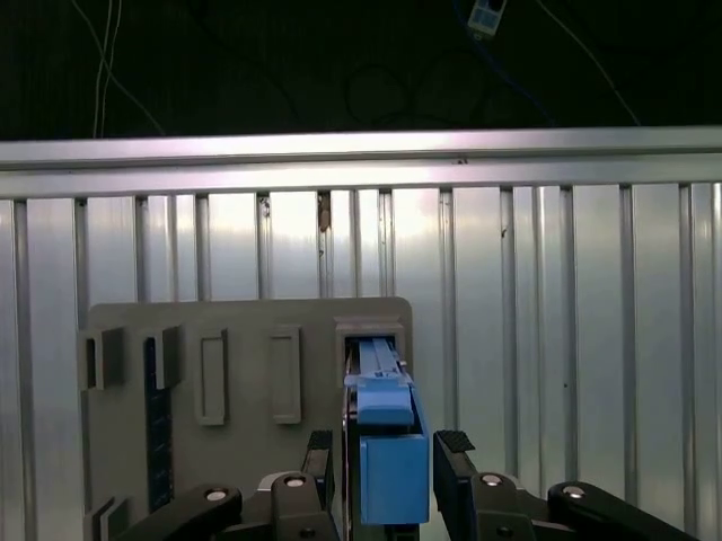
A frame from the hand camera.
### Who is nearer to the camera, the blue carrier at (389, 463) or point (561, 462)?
The blue carrier at (389, 463), by the look of it.

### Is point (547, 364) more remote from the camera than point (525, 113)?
No.

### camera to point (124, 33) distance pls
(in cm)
Approximately 112.3 cm.

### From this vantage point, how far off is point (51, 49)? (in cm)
112.4 cm or so.

